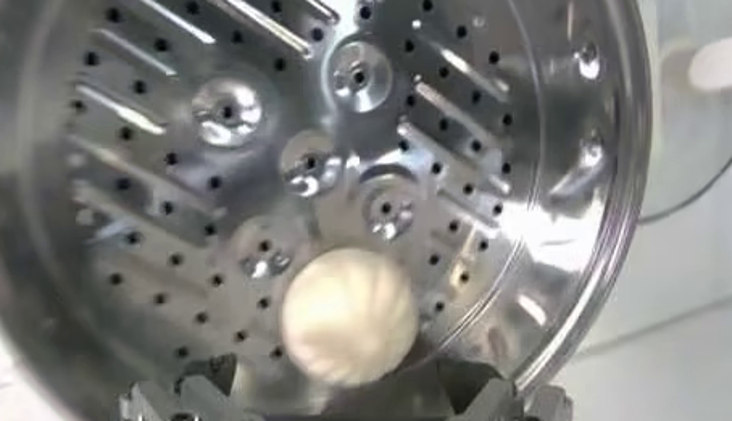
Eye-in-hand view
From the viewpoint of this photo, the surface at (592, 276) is 11.1 inches away.
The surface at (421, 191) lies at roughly 12.3 inches from the camera.
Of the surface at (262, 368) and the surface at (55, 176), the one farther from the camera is the surface at (262, 368).
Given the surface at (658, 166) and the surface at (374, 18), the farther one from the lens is the surface at (658, 166).
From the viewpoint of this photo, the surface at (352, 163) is 11.6 inches away.
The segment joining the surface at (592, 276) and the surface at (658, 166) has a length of 13.0 inches.
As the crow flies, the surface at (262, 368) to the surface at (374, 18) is 7.9 inches.
